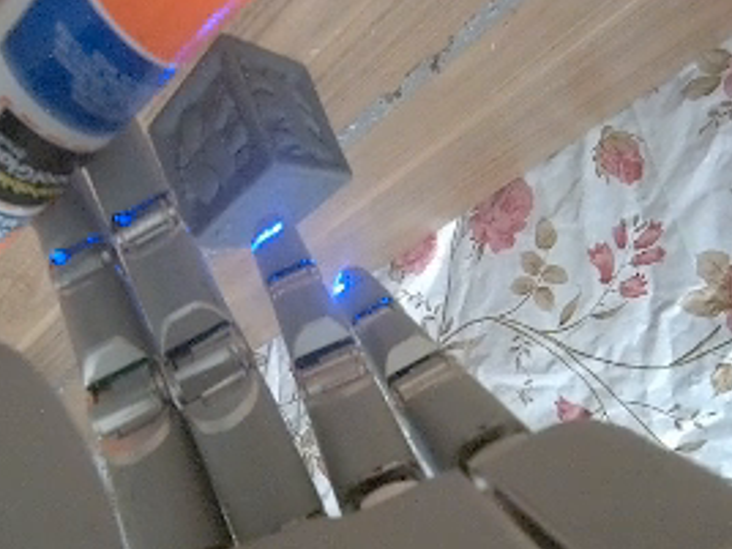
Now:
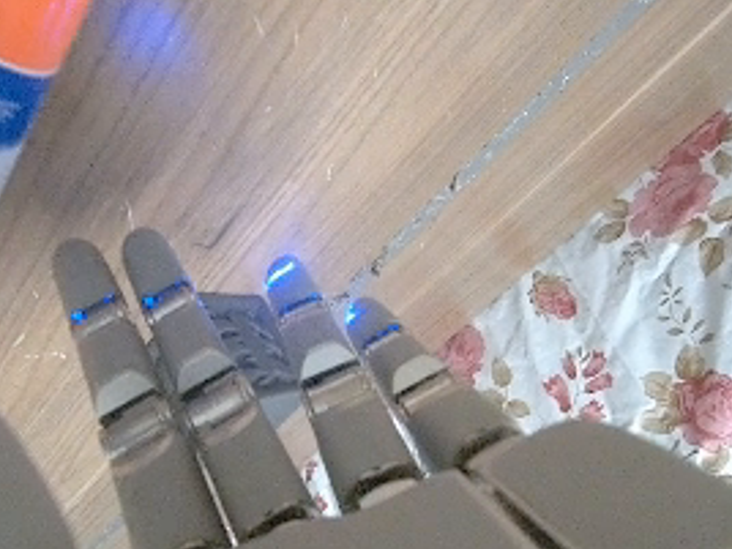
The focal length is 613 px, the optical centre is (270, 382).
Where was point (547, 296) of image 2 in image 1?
[613, 155]
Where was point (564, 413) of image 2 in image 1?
[603, 285]
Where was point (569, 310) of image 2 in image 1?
[634, 173]
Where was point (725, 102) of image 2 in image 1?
out of view
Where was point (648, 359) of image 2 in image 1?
[709, 235]
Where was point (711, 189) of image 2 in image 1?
out of view
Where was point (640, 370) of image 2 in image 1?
[697, 246]
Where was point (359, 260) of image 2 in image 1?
[419, 47]
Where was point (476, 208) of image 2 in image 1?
[562, 11]
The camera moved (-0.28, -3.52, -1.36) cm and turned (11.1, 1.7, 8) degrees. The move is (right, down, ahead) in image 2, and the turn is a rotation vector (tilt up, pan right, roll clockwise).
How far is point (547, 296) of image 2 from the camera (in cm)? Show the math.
In image 1: (613, 155)
Lens distortion: small, but non-square pixels can throw off triangulation
Depth ≈ 53.6 cm
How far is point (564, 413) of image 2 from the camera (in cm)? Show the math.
In image 1: (603, 285)
Lens distortion: small, but non-square pixels can throw off triangulation
Depth ≈ 52.2 cm
